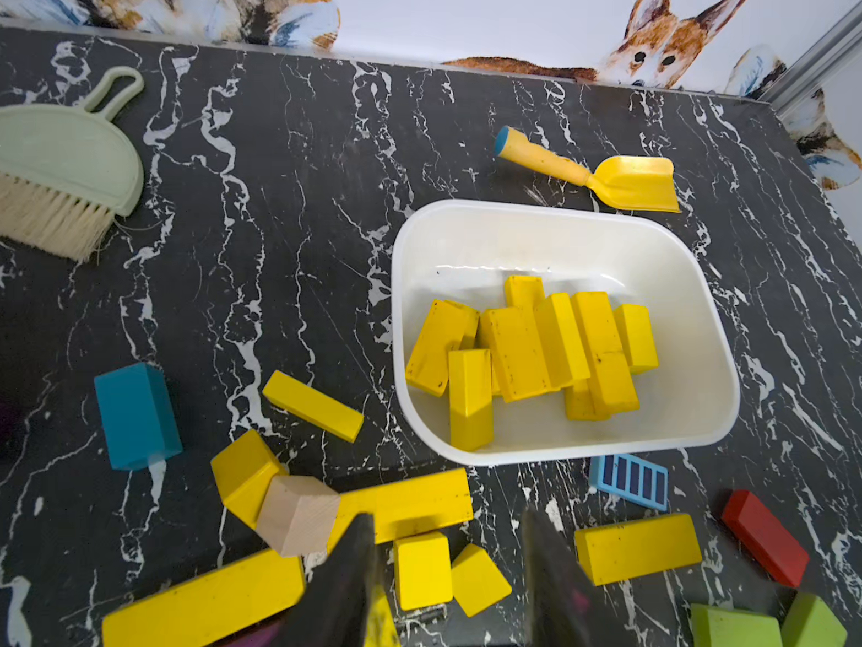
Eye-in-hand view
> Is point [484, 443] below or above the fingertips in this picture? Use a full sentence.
In the picture, point [484, 443] is above the fingertips.
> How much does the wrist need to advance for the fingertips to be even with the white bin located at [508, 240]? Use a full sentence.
Ignoring sideways offset, the white bin located at [508, 240] is ahead of the fingertips along the gripper's pointing direction by 8.7 in.
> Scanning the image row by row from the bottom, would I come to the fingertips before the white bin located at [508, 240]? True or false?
True.
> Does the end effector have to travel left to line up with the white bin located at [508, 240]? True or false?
False.
